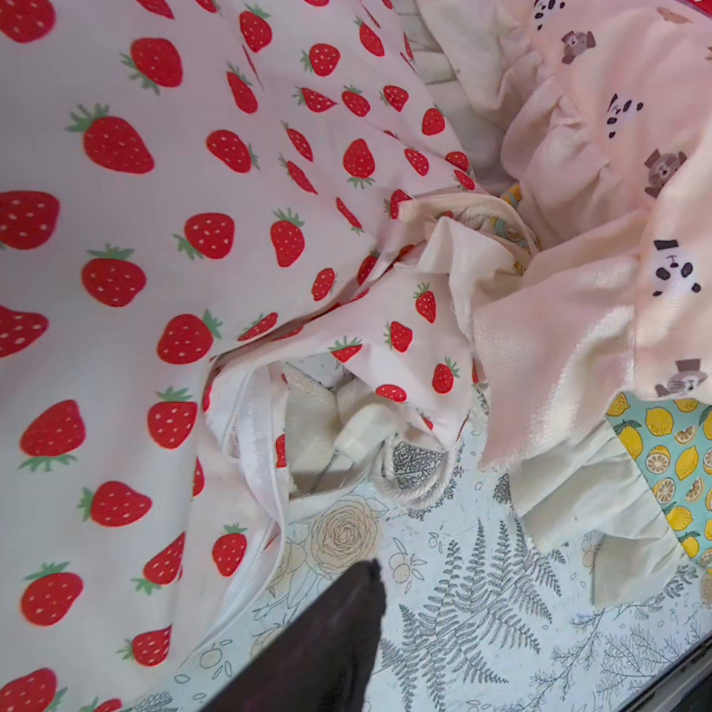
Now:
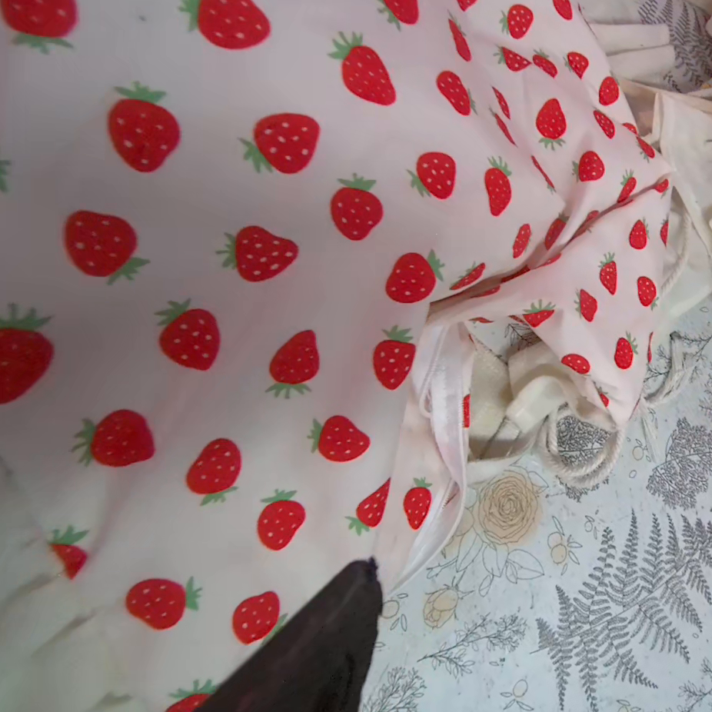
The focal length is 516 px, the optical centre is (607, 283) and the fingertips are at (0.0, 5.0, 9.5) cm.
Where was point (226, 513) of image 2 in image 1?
out of view
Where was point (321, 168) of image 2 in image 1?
[65, 241]
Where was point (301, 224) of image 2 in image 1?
[47, 297]
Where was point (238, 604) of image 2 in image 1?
[0, 688]
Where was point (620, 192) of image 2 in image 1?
[435, 224]
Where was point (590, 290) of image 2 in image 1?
[404, 321]
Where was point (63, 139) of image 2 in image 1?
out of view
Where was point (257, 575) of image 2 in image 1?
[25, 655]
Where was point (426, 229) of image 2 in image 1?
[200, 289]
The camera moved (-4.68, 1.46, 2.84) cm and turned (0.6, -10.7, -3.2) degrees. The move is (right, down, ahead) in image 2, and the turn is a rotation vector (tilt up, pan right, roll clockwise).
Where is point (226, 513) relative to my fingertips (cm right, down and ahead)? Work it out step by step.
In image 1: out of view, so can't triangulate
Depth ≈ 16.7 cm
Right of the camera ≈ -12.4 cm
Down from the camera ≈ 7.0 cm
From the fingertips = (right, down, depth) − fingertips = (-12.4, 7.0, 16.7) − (0.0, 5.0, 9.5) = (-12.4, 2.0, 7.2) cm
Would the fingertips close on that exact spot? no
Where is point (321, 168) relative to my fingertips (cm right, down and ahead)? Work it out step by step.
In image 1: (65, 241)
Lens distortion: small
Without the rotation = (65, 241) rotated by (-0.6, 10.7, 3.2) degrees = (239, 229)
Shift in x = 239 − 321 = -82 px
Pixels from centre = 239 − 607 = -368 px
Depth = (focal length × move right − pixels from centre × move ahead) ÷ shift = (516 × (-4.68) − (-368) × 2.84) ÷ (-82) = (-2414.88 − (-1045.12)) ÷ (-82) = -1369.76 ÷ (-82) = 16.7 cm
Right of the camera ≈ -9.3 cm
Down from the camera ≈ -3.5 cm
From the fingertips = (right, down, depth) − fingertips = (-9.3, -3.5, 16.7) − (0.0, 5.0, 9.5) = (-9.3, -8.5, 7.2) cm
Would the fingertips close on that exact spot? no
